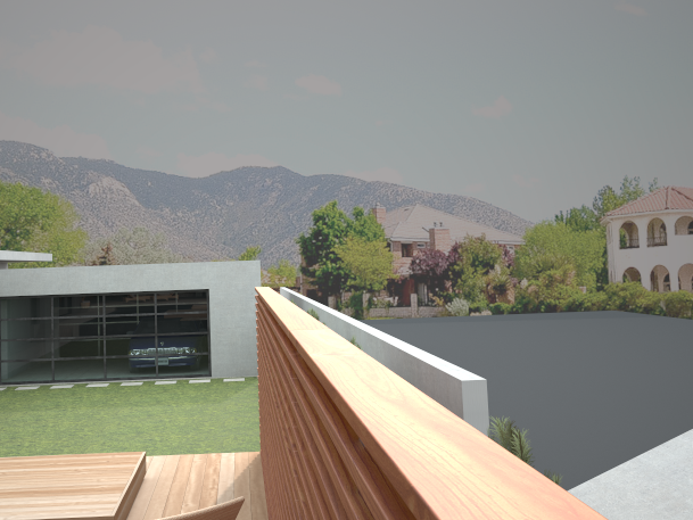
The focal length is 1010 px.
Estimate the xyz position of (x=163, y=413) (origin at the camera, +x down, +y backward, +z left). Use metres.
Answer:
(2.79, -18.52, 3.35)

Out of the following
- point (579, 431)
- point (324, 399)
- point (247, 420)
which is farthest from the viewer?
point (579, 431)

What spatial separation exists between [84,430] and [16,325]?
8.38m

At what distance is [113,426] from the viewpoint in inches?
675

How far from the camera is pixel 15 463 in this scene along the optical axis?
928cm

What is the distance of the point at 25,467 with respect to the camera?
9.11 meters

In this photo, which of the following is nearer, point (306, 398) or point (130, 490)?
point (306, 398)

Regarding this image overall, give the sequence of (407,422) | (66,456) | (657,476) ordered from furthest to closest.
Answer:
1. (657,476)
2. (66,456)
3. (407,422)

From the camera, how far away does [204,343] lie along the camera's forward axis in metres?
24.6

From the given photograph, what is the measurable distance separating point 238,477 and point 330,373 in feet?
25.4

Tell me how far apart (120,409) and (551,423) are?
814cm

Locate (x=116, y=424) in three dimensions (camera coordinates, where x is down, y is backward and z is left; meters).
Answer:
(2.80, -17.26, 3.92)

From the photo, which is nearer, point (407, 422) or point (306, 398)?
point (407, 422)

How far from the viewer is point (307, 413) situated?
2.82 meters

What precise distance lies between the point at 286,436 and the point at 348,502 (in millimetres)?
2767

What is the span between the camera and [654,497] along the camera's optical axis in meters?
10.4

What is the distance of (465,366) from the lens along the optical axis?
3003cm

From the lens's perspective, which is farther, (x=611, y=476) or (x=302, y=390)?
(x=611, y=476)

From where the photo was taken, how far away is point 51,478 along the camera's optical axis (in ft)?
28.2

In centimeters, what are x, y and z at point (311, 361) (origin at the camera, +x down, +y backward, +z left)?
(25, -258, 9)

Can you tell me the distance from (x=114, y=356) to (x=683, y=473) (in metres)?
16.4

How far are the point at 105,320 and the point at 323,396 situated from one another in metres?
22.6

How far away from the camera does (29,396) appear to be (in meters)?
21.8
